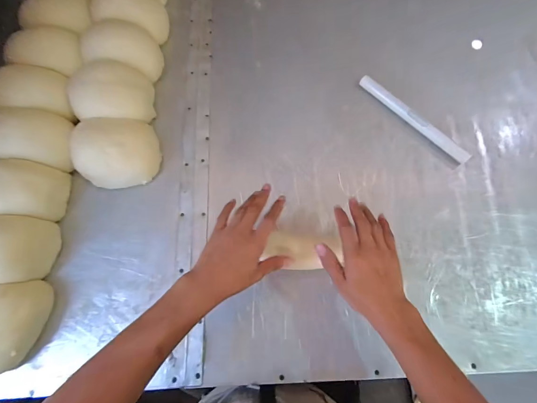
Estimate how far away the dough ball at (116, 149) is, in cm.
50.3
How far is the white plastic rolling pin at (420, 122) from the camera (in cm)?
55.1
